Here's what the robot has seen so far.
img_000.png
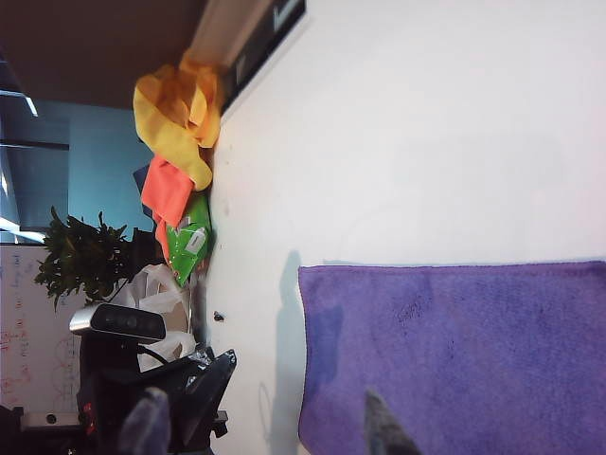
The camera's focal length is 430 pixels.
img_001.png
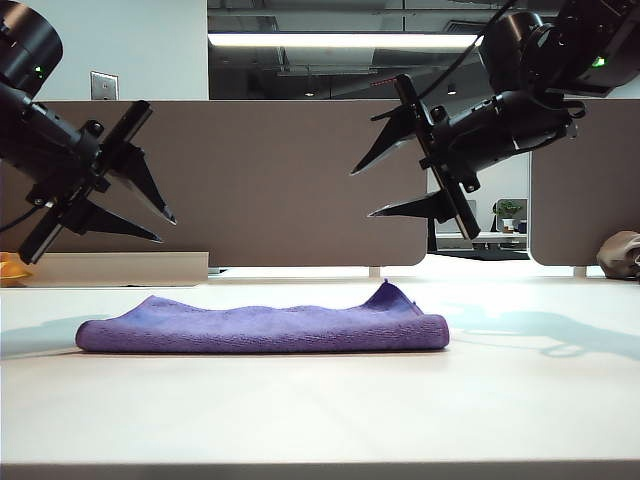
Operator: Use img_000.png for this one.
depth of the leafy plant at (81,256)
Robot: about 0.889 m
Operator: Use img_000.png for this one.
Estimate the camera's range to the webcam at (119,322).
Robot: about 0.345 m
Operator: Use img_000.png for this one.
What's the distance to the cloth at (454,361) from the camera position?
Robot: about 0.224 m
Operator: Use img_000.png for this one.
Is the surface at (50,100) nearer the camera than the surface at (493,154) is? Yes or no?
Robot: no
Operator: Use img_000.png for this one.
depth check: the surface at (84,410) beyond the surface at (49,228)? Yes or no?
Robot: no
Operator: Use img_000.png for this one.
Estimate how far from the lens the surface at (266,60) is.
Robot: about 0.520 m
